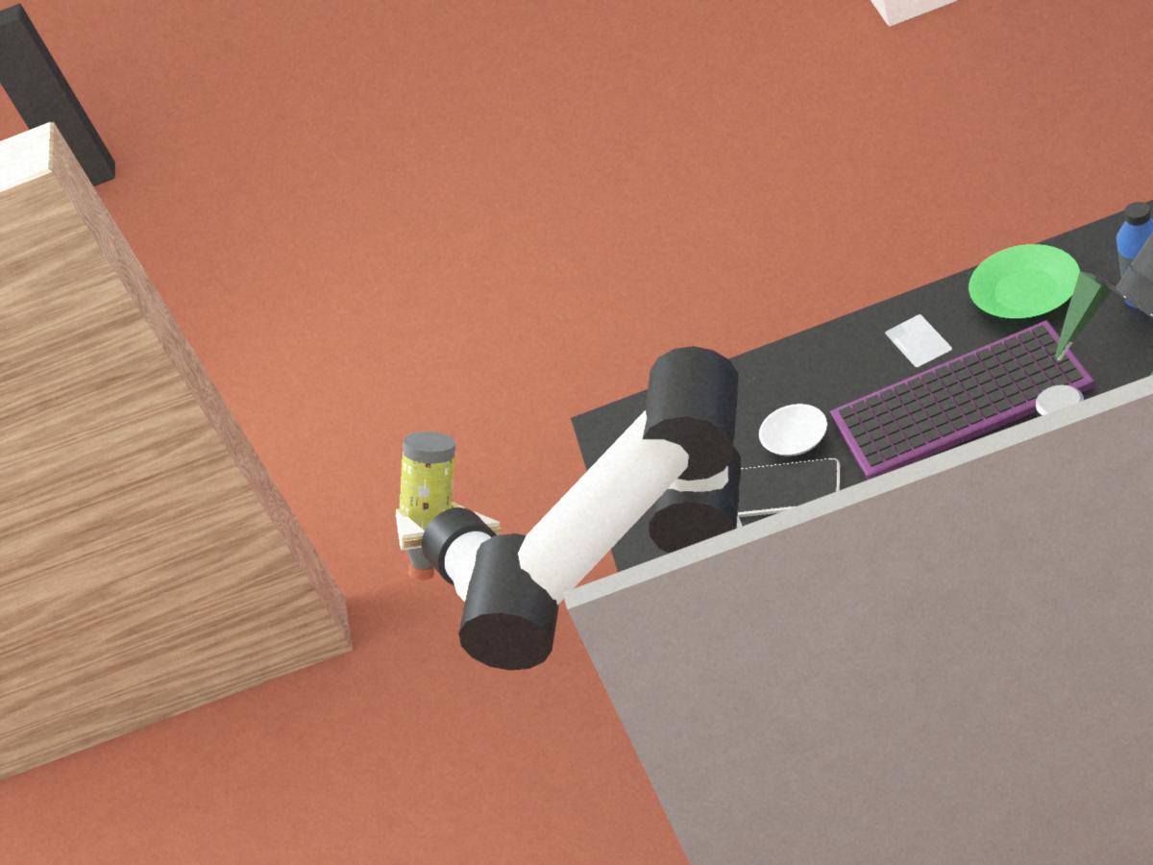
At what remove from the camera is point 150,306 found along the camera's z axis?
2.674 meters

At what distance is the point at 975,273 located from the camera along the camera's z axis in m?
2.373

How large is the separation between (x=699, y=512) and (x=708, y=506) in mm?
15

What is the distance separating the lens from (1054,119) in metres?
3.600

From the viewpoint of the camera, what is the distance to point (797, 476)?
87.77 inches

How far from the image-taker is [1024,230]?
3.398 m

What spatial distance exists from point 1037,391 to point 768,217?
1522 millimetres

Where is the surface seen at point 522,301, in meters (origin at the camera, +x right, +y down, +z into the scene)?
(-0.113, -0.272, 3.707)

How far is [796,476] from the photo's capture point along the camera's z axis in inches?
87.80

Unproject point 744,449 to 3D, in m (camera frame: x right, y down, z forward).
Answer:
(0.216, 0.022, 2.302)

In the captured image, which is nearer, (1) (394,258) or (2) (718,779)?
(2) (718,779)

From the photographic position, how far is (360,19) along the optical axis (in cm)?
475.4

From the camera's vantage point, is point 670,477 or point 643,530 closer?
point 670,477

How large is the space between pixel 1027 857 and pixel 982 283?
0.792 metres

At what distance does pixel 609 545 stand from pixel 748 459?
0.441 metres

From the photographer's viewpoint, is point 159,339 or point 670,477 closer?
point 670,477

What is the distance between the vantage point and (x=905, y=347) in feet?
7.683
